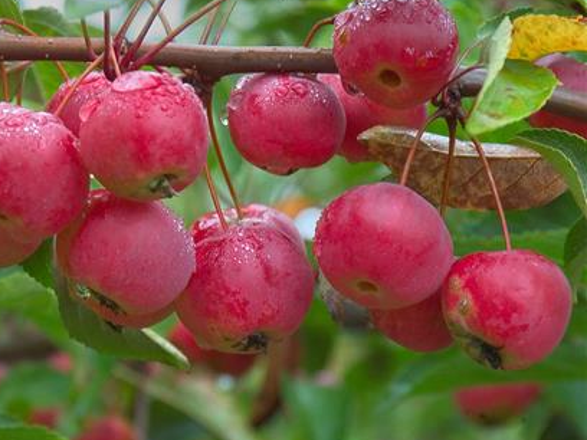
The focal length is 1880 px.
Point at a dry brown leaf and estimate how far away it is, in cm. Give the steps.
Location: (466, 170)
Opposite edges: (360, 140), (563, 191)
Size in pixels = sqrt((563 - 360)^2 + (191 - 140)^2) = 209 px
Actual size: about 5.0 cm
Distance from the camera = focal length * actual size / size in pixels = 1880 * 5.0 / 209 = 45.0 cm
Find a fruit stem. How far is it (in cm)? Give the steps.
Location: (217, 145)
Opposite edges: (203, 84), (238, 217)
Size in pixels = sqrt((238 - 203)^2 + (217 - 84)^2) = 138 px
Actual size: about 3.2 cm
Distance from the camera = focal length * actual size / size in pixels = 1880 * 3.2 / 138 = 43.6 cm
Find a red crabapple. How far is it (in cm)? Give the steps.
Location: (246, 288)
Opposite edges: (197, 341), (292, 240)
Size in pixels = sqrt((292 - 197)^2 + (341 - 240)^2) = 139 px
Actual size: about 3.1 cm
Distance from the camera = focal length * actual size / size in pixels = 1880 * 3.1 / 139 = 41.9 cm
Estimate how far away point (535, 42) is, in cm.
40.7
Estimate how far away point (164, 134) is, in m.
0.388
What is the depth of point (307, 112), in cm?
42.2
